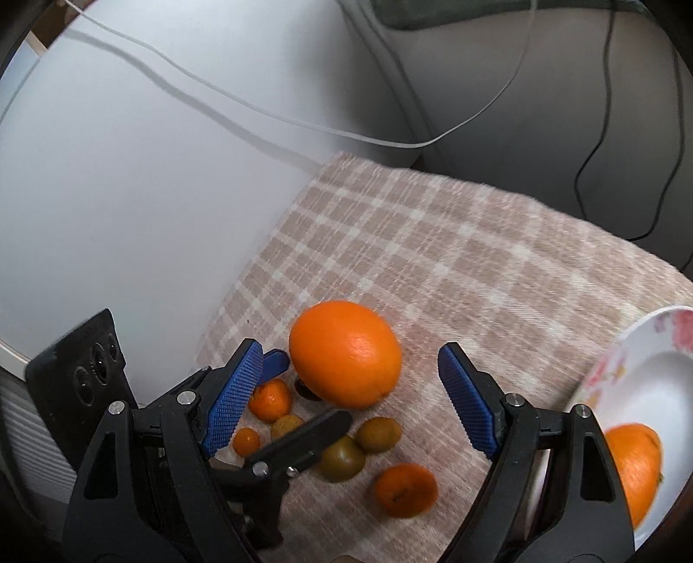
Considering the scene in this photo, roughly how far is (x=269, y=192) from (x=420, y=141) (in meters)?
0.279

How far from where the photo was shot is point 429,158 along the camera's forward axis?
1.432 ft

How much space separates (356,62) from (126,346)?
48.3cm

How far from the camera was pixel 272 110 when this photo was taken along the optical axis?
256 mm

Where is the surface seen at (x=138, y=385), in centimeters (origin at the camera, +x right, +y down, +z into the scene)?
(-29.5, 15.7, 26.3)

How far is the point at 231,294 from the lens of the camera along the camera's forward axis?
30.4cm

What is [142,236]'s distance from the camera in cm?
21.7

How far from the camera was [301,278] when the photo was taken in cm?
25.9

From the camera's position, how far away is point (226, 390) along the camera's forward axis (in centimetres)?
7.5

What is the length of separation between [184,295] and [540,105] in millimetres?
469

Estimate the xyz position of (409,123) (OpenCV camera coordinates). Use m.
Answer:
(0.103, -0.252, 0.390)

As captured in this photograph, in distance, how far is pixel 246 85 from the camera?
0.727 feet

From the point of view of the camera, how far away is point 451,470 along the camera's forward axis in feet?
0.395

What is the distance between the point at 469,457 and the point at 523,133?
13.56 inches

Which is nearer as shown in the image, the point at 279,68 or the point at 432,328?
the point at 432,328

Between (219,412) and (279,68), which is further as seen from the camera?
(279,68)
